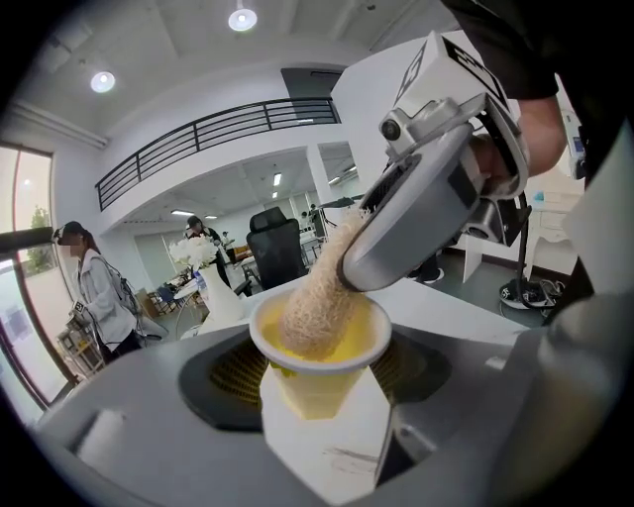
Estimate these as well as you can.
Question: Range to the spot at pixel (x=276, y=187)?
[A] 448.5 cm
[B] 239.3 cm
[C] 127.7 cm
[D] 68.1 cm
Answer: [A] 448.5 cm

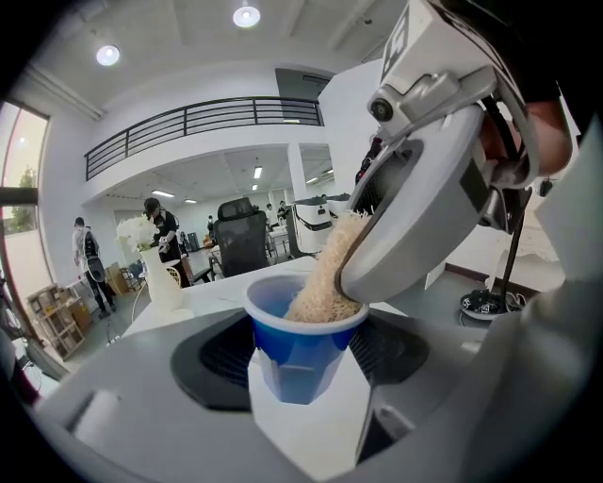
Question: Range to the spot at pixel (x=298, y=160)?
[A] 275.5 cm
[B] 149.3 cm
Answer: [A] 275.5 cm

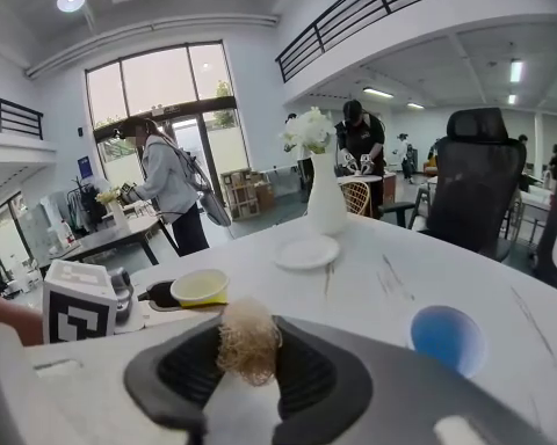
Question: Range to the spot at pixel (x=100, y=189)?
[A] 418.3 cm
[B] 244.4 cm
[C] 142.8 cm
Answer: [B] 244.4 cm

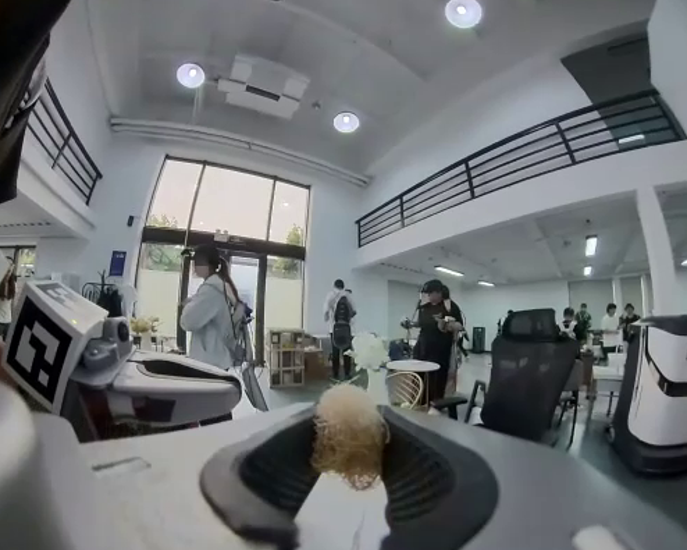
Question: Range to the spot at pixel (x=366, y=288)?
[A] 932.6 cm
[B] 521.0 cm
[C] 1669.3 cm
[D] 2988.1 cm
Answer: [B] 521.0 cm

